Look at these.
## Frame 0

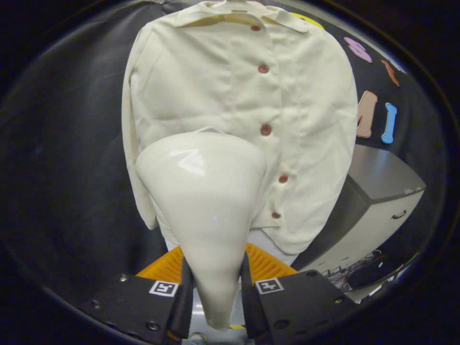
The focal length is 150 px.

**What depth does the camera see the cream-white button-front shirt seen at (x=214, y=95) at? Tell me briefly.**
6.9 in, roughly.

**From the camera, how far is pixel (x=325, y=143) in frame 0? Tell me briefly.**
Roughly 7.8 in from the viewpoint.

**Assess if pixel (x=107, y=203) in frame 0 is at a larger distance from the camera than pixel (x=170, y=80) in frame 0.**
yes

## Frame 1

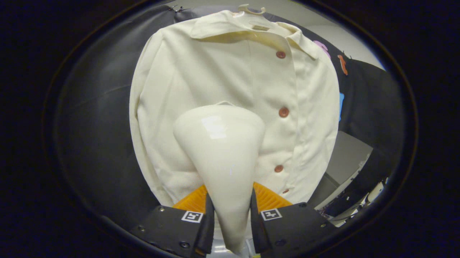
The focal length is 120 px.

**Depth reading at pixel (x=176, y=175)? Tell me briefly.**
Looks like 5.7 in.

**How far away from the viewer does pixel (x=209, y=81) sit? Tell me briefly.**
4.8 in or so.

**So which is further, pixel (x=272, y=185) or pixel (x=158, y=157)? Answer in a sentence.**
Pixel (x=272, y=185) sits farther back.

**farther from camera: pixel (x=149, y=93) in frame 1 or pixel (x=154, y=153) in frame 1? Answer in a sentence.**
That's pixel (x=154, y=153) in frame 1.

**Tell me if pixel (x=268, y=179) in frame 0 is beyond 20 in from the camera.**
no

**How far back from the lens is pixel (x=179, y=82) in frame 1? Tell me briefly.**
Close to 4.6 in.

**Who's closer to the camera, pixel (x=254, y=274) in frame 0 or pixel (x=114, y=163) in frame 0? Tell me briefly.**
pixel (x=254, y=274) in frame 0

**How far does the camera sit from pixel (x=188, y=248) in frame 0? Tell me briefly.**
3.9 in.

